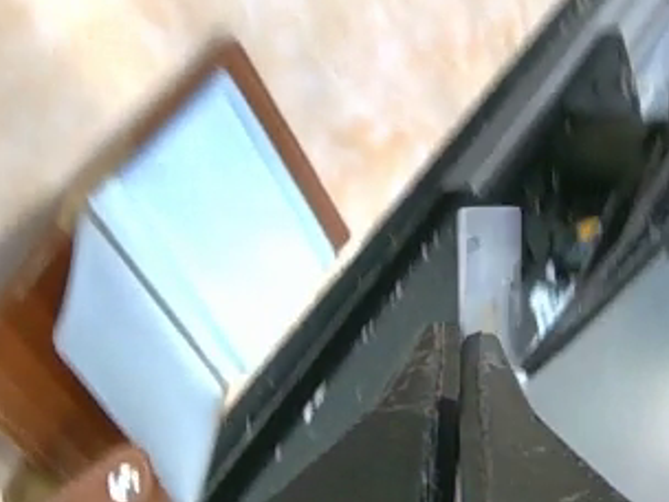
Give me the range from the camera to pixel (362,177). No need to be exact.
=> ~42 centimeters.
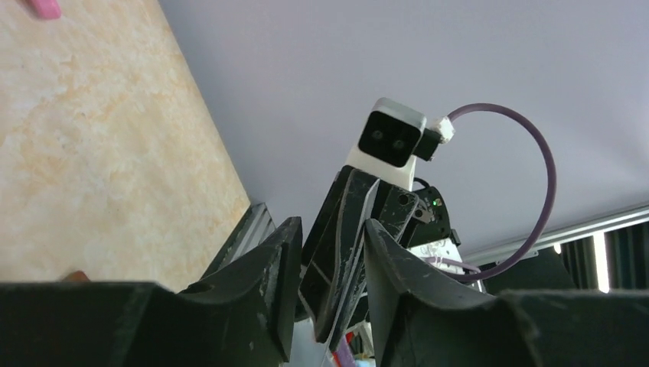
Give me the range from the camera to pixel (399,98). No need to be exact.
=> ~69 centimeters.
